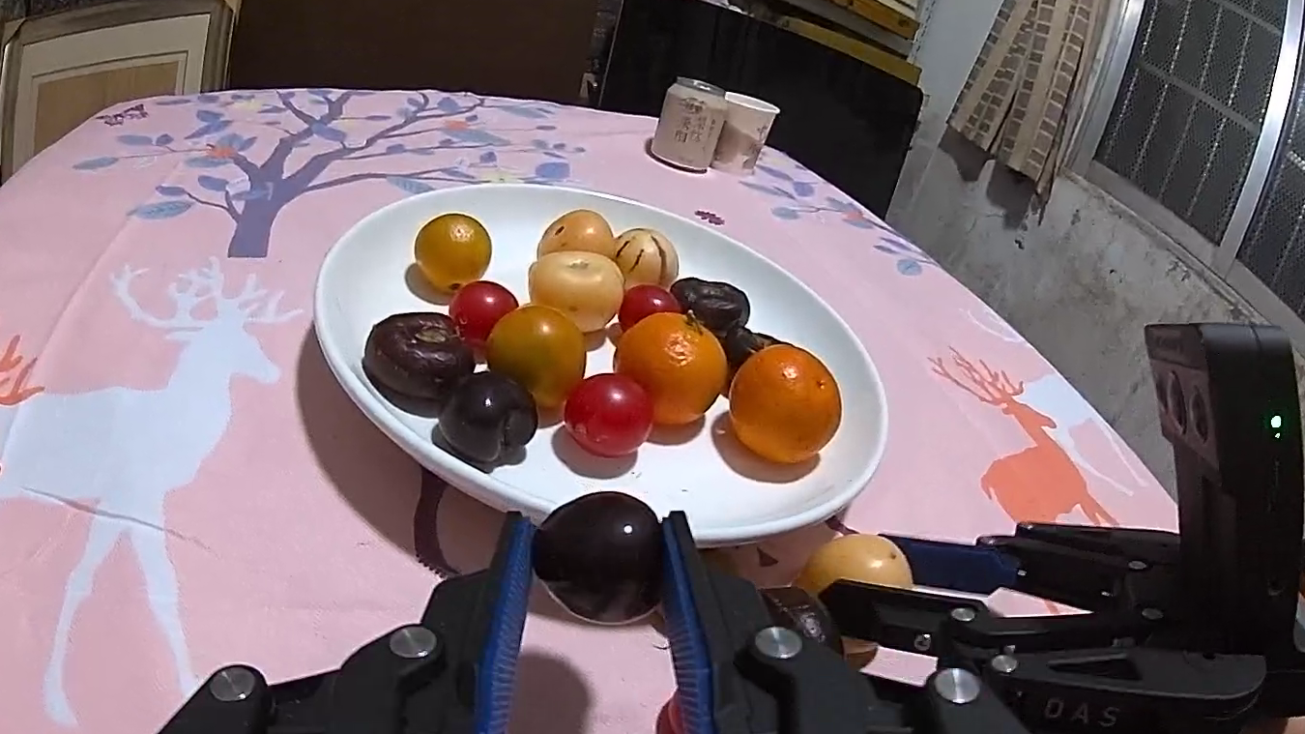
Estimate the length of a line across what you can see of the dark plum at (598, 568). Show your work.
Real span ≈ 2.8 cm
Opposite edges: (598, 493), (598, 622)
Span in pixels = 622 - 493 = 129 px
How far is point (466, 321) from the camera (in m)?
0.234
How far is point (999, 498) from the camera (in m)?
0.273
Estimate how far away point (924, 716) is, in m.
0.062
